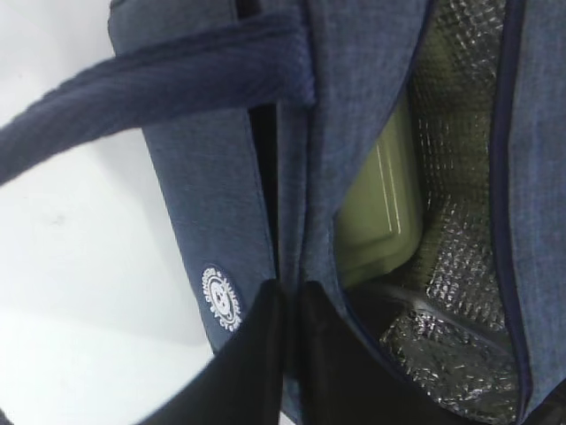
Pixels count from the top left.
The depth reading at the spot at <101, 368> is 27.8 cm.
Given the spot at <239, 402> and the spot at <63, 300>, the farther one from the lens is the spot at <63, 300>.
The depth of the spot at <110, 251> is 26.9 cm.
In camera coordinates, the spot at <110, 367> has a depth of 28.0 cm.
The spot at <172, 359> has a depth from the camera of 29.8 cm.
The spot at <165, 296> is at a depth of 28.9 cm.
